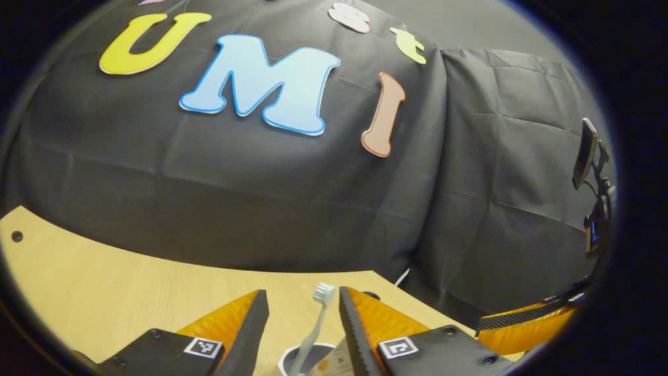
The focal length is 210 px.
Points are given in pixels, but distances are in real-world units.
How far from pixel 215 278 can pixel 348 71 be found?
2.790 ft

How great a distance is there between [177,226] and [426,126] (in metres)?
1.063

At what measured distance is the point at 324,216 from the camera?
667 mm

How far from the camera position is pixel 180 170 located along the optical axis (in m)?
0.436

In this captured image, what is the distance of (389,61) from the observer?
29.15 inches

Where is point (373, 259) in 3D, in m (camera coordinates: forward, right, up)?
(0.812, 0.171, -0.330)

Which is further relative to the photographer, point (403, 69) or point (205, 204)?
point (403, 69)

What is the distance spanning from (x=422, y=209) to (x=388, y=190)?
0.265 m

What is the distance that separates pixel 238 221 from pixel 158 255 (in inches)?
11.18

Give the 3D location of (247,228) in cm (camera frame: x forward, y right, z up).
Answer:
(54.8, -24.5, -13.0)

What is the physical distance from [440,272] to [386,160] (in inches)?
25.26

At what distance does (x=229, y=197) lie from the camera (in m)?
0.512

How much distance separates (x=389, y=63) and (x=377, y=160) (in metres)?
0.504

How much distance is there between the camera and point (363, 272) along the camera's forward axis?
2.361 ft

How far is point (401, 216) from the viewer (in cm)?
85.2

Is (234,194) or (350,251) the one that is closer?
(234,194)

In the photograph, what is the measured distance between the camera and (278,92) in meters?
0.545

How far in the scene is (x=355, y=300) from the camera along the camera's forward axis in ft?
0.349

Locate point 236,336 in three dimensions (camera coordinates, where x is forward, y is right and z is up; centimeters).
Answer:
(6.3, -4.1, -7.5)

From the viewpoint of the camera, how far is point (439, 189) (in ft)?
3.131

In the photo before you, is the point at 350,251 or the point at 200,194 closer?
the point at 200,194
